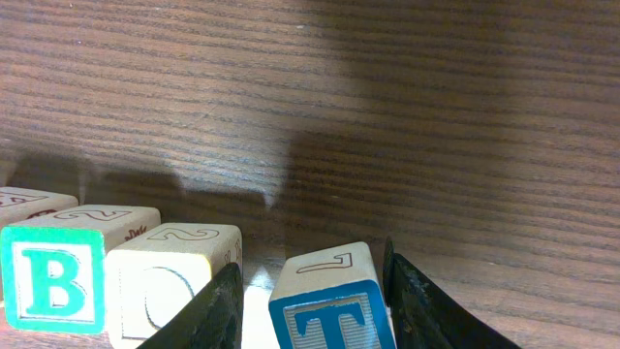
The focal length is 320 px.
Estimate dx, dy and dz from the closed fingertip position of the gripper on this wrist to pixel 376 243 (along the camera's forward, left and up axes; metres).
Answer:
(0.015, -0.024, 0.010)

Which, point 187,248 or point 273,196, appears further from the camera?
point 273,196

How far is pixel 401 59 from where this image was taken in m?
0.103

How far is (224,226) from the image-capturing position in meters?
0.109

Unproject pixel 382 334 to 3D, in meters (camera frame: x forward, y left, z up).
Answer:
(0.079, -0.019, -0.041)

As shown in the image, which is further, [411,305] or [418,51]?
[418,51]

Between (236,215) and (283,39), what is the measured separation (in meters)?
0.063

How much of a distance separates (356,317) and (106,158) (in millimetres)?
101

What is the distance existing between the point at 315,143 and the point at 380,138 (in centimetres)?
2.2

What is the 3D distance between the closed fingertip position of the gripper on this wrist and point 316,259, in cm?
1.1

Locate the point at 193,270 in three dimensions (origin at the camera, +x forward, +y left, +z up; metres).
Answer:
(0.084, 0.030, -0.026)

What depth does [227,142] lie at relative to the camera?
0.110m

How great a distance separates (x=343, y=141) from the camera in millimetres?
107

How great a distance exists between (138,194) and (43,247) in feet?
0.108

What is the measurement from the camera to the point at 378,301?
0.080 meters

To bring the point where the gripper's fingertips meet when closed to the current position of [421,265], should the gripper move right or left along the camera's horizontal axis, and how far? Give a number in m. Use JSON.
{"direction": "right", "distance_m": 0.040}

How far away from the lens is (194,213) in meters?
0.113

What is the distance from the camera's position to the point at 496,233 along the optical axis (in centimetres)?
10.7

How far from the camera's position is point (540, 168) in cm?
10.4

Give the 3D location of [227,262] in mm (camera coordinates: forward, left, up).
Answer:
(95, 24, -27)

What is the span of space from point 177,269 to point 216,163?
0.040 m

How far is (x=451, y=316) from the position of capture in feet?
0.197

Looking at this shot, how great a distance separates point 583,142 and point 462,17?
0.187ft

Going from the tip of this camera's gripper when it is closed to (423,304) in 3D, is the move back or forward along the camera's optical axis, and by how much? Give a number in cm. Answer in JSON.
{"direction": "back", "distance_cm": 2.9}
